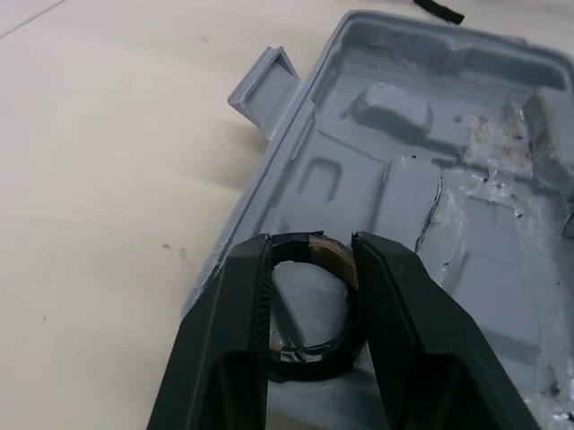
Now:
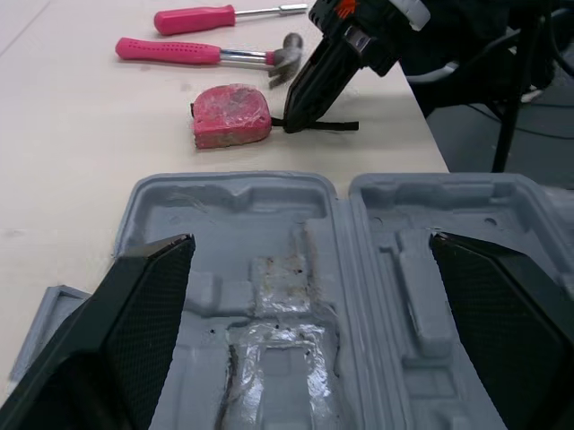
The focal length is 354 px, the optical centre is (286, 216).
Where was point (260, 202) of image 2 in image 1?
[472, 71]
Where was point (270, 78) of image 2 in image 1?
out of view
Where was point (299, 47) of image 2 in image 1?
out of view
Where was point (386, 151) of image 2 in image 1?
out of view
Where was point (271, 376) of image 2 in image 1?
[474, 221]
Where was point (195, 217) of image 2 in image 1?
[394, 68]
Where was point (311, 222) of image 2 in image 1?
[547, 91]
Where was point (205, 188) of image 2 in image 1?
[418, 37]
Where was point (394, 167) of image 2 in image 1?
out of view
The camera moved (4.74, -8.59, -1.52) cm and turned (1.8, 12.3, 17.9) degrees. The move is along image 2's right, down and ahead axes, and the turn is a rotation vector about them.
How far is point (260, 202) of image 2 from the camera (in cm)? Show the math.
In image 1: (472, 71)
Lens distortion: small
Corrected for the turn = (472, 71) rotated by (-1.8, -12.3, -17.9) degrees = (337, 58)
Parallax in y = 58 - 202 = -144 px
Pixels from centre = 58 - 216 = -158 px
Depth = (focal length × move down - pixels from centre × move ahead) / parallax = (354 × (-8.59) - (-158) × (-1.52)) / (-144) = (-3040.86 - 240.16) / (-144) = -3281.02 / (-144) = 22.8 cm
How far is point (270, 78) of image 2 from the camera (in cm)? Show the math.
In image 1: out of view, so can't triangulate
Depth ≈ 33.8 cm
